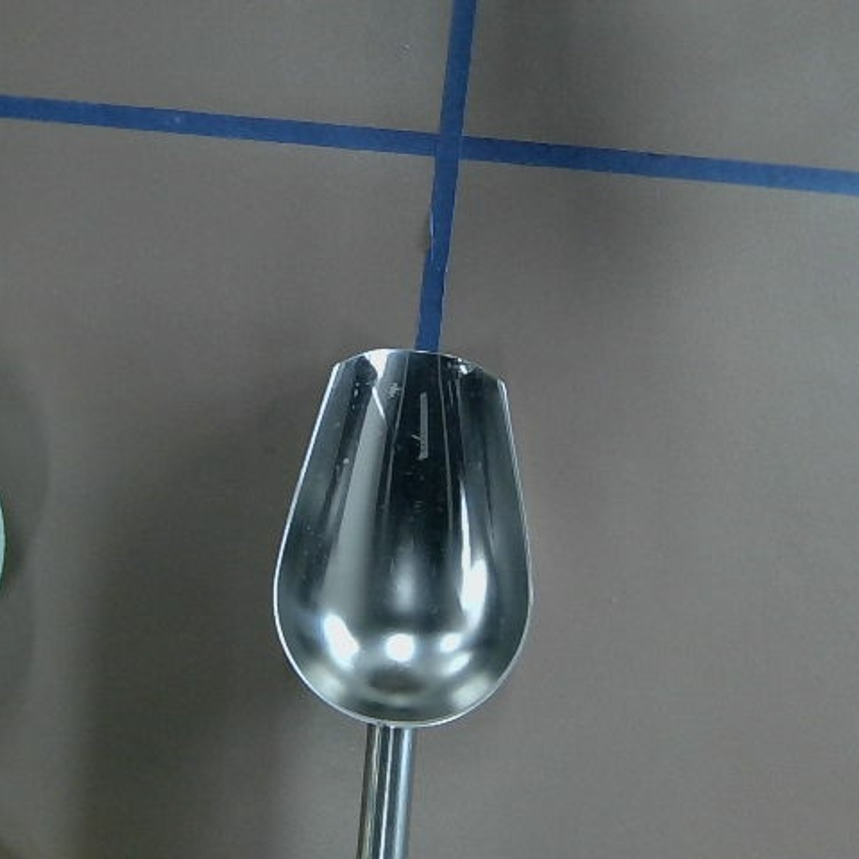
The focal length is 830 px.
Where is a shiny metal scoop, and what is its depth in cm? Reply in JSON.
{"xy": [401, 586], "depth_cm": 31.7}
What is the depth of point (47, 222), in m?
0.359
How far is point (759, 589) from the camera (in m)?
0.345
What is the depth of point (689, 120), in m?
0.350
